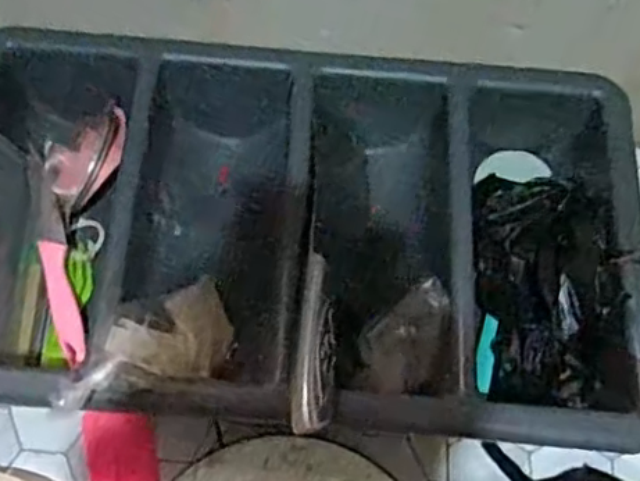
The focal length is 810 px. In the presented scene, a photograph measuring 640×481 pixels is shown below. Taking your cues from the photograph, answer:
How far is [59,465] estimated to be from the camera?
594mm

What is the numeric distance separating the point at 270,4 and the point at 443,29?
0.134m

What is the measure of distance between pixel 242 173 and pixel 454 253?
18.1 cm

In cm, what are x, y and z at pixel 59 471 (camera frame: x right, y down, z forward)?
(-19.2, 17.0, 59.1)

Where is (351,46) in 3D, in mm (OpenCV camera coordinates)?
(25, -152, 638)

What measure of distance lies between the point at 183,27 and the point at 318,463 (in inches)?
13.53

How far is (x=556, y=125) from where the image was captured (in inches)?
27.60

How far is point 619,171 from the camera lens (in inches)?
24.51

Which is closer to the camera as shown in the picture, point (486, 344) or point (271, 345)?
point (271, 345)

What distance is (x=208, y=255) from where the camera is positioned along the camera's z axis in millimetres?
650

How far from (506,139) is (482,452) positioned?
0.271 metres

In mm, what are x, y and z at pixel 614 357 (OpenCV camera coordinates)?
(203, 81, 568)

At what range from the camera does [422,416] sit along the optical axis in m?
0.550

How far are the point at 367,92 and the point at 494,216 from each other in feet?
0.452

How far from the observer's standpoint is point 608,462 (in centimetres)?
62.9

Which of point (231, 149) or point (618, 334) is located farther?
point (231, 149)

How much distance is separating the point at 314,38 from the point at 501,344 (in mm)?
274

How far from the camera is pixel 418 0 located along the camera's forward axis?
0.613m

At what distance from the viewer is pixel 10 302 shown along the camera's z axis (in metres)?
0.615

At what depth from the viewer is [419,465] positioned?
2.017ft

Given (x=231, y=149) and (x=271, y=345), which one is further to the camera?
(x=231, y=149)
